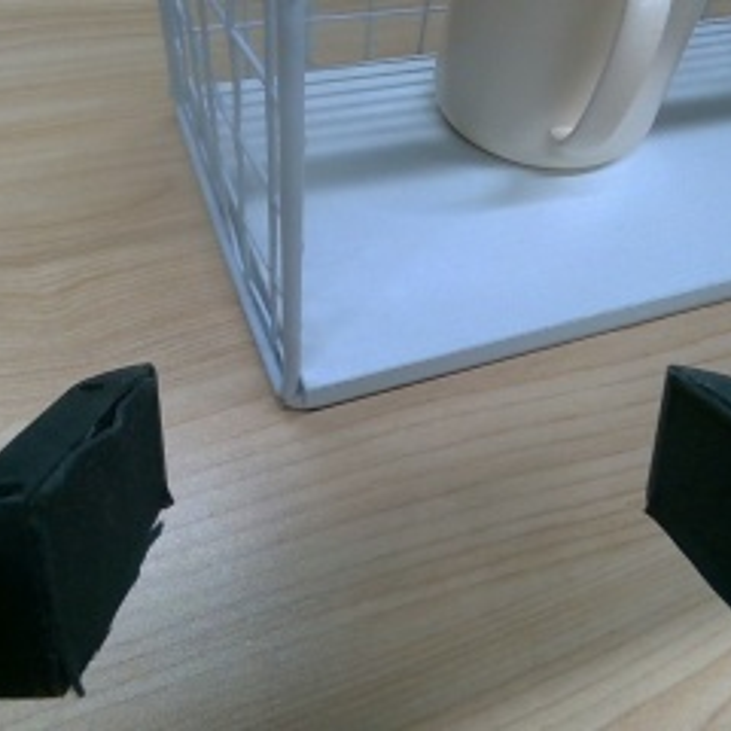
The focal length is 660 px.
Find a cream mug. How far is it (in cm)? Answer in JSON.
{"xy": [552, 68], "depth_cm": 20.4}
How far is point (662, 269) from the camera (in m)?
0.21
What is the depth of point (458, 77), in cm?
22.9
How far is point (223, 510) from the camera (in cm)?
17.4
